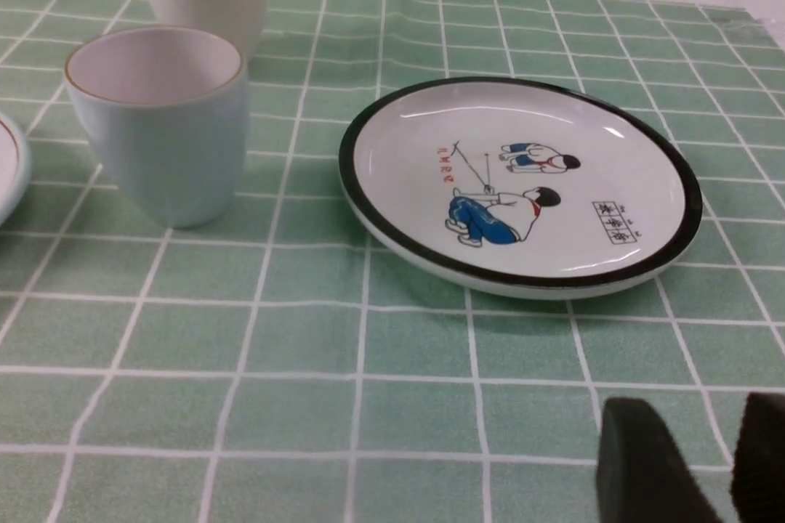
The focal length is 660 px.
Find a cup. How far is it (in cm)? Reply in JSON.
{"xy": [162, 123], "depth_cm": 27.1}
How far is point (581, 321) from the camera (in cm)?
30.8
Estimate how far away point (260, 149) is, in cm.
38.0
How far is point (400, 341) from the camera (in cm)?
28.7
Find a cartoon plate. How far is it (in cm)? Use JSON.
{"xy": [517, 182], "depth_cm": 37.4}
